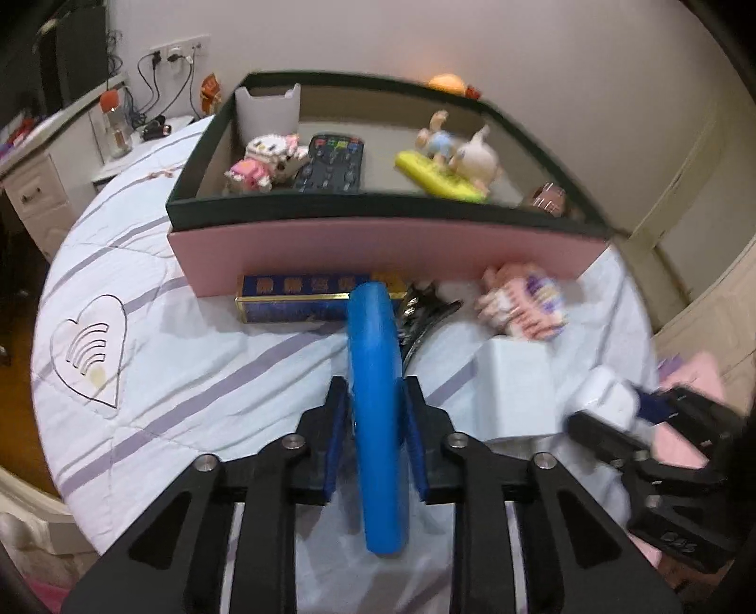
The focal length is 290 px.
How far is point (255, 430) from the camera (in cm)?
10.5
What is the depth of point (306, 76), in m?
0.219
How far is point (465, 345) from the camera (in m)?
0.148
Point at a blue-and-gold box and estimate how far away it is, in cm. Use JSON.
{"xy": [263, 297], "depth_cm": 12.1}
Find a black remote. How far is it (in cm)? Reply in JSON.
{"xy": [334, 169], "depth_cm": 18.0}
